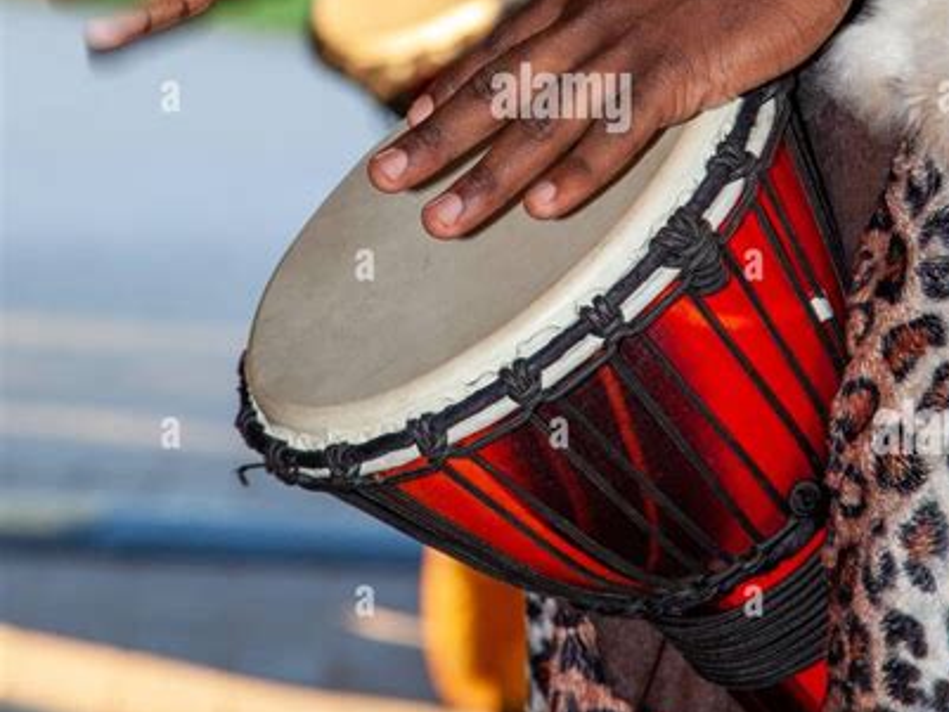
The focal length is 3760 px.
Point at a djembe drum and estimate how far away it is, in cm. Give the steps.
Location: (590, 396)
Opposite edges: (273, 277), (822, 481)
Apparent span = √((822 - 273)² + (481 - 277)²) = 586 px
Actual span ≈ 26.2 cm
Depth = focal length · actual span / apparent span = 3760 · 26.2 / 586 = 168.1 cm
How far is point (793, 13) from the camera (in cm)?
156.1
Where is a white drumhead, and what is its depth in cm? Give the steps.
Location: (446, 296)
Opposite edges: (247, 382), (767, 136)
Apparent span = √((767 - 247)² + (382 - 136)²) = 575 px
Actual span ≈ 25.9 cm
Depth = focal length · actual span / apparent span = 3760 · 25.9 / 575 = 169.4 cm
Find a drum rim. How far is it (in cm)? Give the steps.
Location: (557, 348)
Opposite edges: (306, 486), (789, 121)
Apparent span = √((789 - 306)² + (486 - 121)²) = 605 px
Actual span ≈ 26.5 cm
Depth = focal length · actual span / apparent span = 3760 · 26.5 / 605 = 164.7 cm
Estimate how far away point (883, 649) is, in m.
1.573
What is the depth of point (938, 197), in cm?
158.4
